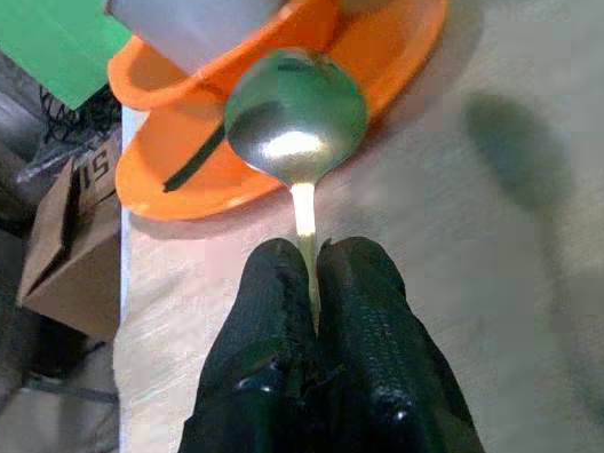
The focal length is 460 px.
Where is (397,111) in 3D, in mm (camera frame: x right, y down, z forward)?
(43, -52, 212)

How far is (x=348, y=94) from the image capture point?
0.13 metres

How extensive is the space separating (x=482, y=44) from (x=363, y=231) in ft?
0.33

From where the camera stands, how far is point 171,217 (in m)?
0.26

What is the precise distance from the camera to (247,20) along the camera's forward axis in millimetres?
251

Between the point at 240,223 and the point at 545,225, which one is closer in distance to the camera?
the point at 545,225

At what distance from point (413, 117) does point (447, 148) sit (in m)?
0.03

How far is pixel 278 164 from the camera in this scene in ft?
0.41

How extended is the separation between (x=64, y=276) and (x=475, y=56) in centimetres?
76.1

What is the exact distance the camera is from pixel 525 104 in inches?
6.97

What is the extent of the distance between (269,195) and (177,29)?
4.17 inches

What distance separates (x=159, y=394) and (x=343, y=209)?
11.7 centimetres

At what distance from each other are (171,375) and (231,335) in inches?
6.19

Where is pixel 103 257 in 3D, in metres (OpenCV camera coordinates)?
(-0.335, 0.053, 0.760)

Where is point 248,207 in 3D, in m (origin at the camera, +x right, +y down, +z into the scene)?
(-0.028, -0.010, 0.239)

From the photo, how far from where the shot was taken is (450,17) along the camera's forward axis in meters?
0.22

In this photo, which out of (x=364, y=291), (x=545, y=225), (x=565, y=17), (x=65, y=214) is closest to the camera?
(x=364, y=291)

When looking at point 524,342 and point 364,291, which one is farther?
point 524,342

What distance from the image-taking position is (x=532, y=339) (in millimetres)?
132

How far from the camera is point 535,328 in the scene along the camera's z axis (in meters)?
0.13

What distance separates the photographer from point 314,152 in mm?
124

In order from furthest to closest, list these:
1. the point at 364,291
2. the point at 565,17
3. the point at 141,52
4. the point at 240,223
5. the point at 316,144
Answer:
the point at 141,52 → the point at 240,223 → the point at 565,17 → the point at 316,144 → the point at 364,291

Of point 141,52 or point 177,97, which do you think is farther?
point 141,52
